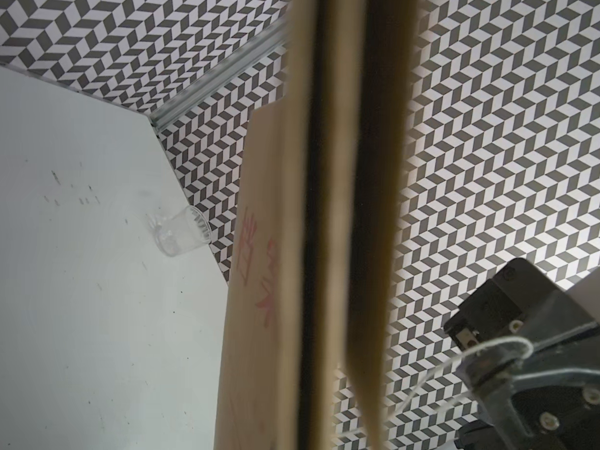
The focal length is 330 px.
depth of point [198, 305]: 63cm
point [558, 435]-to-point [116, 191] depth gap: 38cm
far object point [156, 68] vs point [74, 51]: Point [156, 68]
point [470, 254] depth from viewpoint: 68cm
